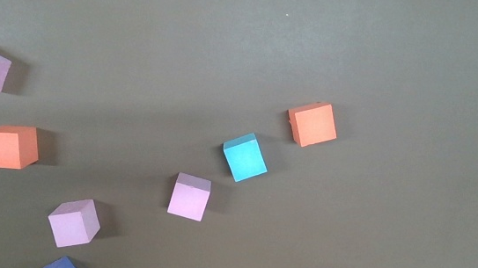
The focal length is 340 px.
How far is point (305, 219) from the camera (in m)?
0.675
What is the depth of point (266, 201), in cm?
66.3
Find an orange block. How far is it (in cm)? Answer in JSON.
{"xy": [10, 147], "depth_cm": 56.0}
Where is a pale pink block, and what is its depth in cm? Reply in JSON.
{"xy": [74, 222], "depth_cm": 59.9}
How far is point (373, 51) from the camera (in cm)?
58.9
